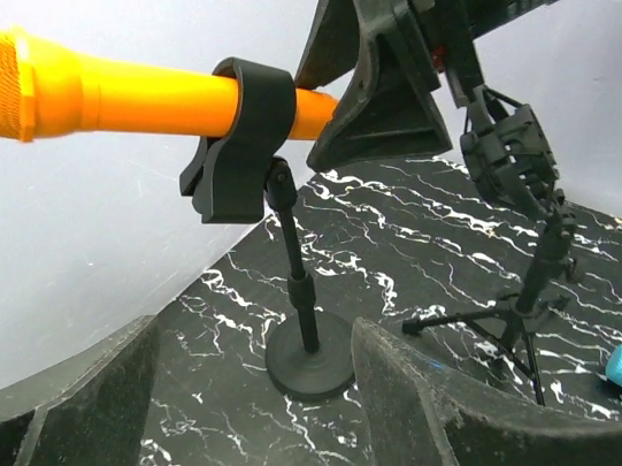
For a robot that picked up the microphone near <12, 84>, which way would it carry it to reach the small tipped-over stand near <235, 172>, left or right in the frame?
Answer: right
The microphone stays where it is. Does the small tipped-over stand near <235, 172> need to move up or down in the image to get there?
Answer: up
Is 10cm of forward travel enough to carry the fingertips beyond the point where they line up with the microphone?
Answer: yes
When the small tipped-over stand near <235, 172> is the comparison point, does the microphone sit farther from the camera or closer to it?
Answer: closer
